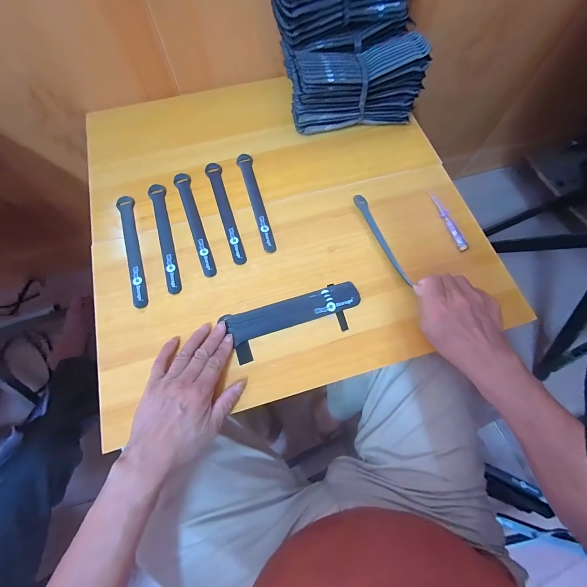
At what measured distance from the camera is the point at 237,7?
50.7 cm

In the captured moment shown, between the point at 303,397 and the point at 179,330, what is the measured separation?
1.586ft

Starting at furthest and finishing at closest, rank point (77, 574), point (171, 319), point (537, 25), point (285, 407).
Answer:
point (537, 25) > point (285, 407) > point (171, 319) > point (77, 574)

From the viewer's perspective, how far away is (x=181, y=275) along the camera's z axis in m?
0.436

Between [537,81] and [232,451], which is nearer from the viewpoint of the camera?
[232,451]

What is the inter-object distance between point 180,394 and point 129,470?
84 millimetres

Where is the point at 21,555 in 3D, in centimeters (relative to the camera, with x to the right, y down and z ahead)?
(-42.0, 40.4, 44.9)

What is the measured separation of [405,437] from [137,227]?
20.43 inches

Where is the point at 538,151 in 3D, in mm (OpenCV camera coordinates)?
(909, -525, 1078)

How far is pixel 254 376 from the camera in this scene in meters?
0.383

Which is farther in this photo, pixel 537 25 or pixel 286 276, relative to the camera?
pixel 537 25

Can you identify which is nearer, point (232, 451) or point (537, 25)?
point (232, 451)

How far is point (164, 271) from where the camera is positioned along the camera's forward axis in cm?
43.5

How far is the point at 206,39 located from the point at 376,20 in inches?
11.70

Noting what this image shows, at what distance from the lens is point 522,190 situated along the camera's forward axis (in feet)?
3.881

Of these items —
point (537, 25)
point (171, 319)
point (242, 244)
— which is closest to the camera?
point (171, 319)

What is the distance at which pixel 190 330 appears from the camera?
41.0cm

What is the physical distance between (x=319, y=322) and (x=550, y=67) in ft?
3.913

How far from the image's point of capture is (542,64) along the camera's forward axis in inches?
37.09

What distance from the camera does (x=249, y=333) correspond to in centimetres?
40.3

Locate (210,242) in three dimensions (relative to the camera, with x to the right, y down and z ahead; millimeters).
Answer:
(-130, -79, 455)

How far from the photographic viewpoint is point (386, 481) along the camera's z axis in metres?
0.407

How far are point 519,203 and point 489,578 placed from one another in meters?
1.356
